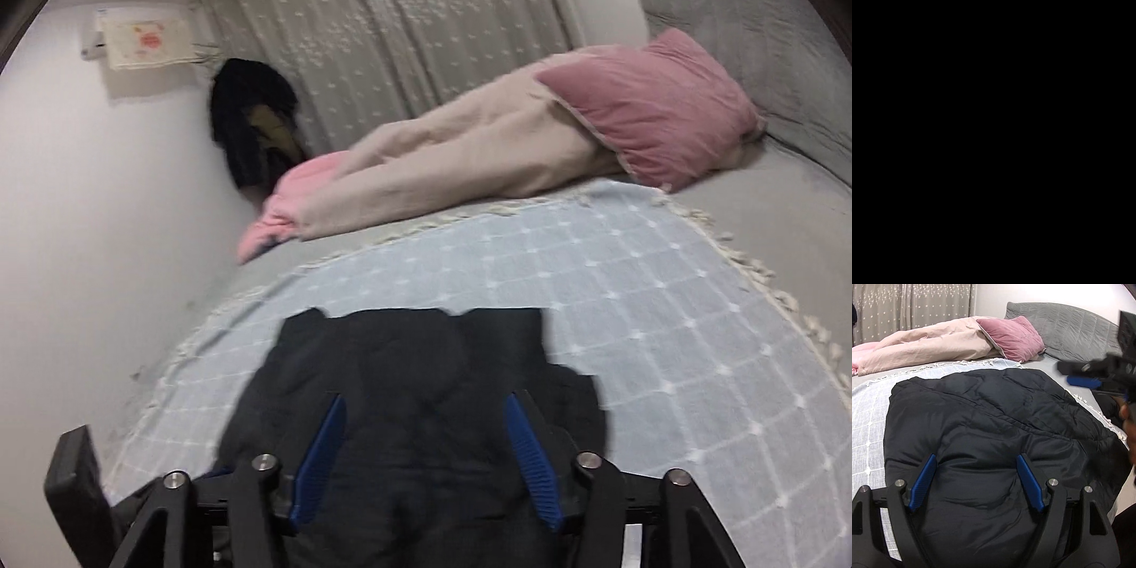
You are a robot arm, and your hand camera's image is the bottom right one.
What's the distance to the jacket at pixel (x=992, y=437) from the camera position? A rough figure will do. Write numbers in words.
One hundred twenty-eight millimetres.

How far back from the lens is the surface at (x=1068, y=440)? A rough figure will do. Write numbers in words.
One hundred forty-one millimetres.

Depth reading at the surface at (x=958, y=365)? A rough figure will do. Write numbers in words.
Five hundred eighty-eight millimetres.

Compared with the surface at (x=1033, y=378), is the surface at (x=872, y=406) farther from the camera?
Yes.

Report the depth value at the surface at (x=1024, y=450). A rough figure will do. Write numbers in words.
One hundred twenty-six millimetres.

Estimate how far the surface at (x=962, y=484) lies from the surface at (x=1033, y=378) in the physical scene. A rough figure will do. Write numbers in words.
One hundred eighty-seven millimetres.

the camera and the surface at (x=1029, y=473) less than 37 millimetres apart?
No.

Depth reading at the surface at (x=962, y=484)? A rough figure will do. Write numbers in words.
Ninety-seven millimetres.

